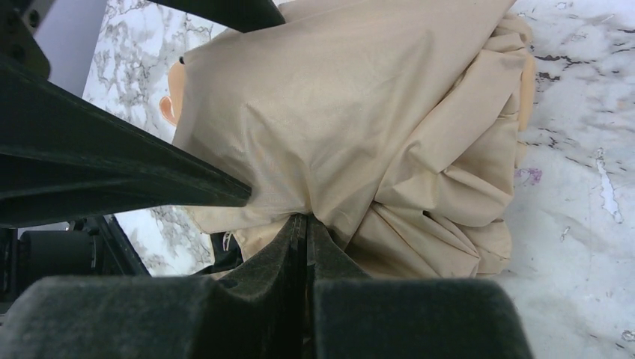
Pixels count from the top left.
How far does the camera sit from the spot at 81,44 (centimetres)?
48.6
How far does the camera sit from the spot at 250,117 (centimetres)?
10.7
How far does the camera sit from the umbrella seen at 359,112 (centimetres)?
9.4
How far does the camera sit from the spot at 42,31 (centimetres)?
45.4
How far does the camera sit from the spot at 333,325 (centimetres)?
3.1
